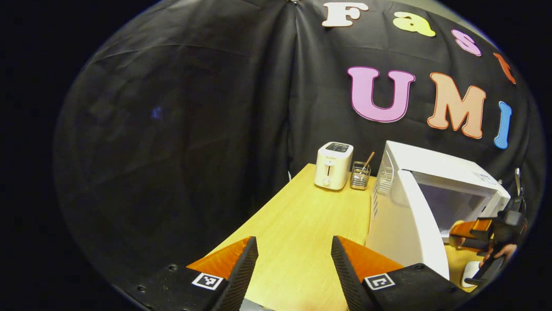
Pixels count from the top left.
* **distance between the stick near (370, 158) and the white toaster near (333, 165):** 251 millimetres
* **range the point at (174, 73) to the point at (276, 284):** 657 millimetres
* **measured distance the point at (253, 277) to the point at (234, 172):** 458 millimetres
